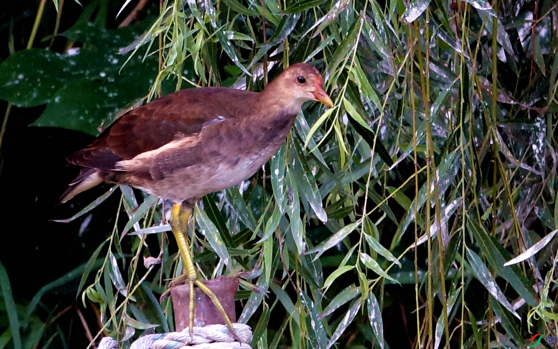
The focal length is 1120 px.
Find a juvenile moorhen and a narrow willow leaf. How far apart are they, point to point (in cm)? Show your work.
Juvenile moorhen: pixel (196, 145), depth ≈ 106.9 cm
Narrow willow leaf: pixel (499, 261), depth ≈ 108.2 cm
Offset in the image plane ≈ 31.4 cm
Depth offset = 108.2 - 106.9 = 1.3 cm
Straight-line distance = √(offset in the image plane² + depth offset²) = √(31.4² + 1.3²) = 31.4 cm
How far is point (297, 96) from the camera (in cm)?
102.7
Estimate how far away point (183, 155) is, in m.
1.071
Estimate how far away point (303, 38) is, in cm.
115.3
